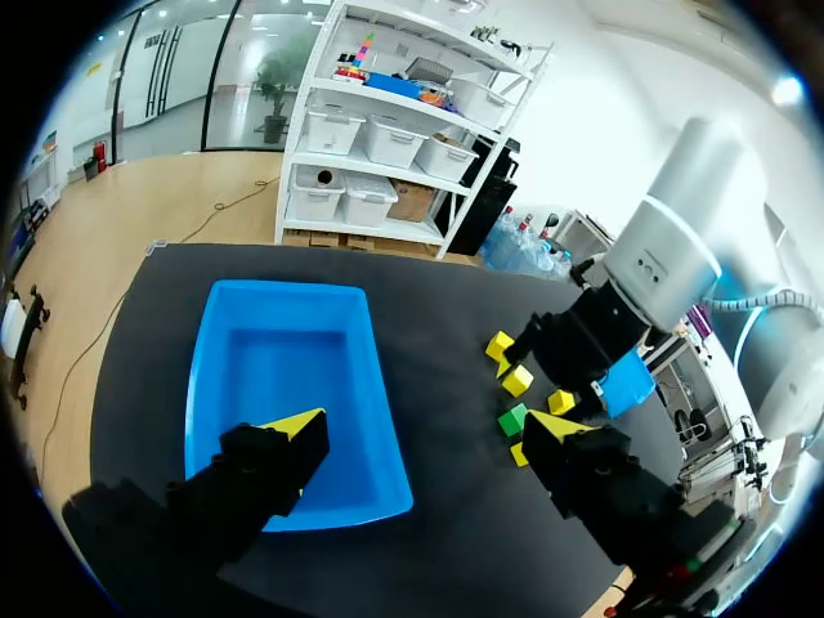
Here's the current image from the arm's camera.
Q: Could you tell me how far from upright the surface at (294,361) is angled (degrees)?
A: 89 deg.
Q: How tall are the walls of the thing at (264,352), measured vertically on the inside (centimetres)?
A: 6.2 cm.
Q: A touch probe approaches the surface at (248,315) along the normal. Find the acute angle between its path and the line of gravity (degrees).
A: 87 deg.
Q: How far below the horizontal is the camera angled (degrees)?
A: 42 deg.
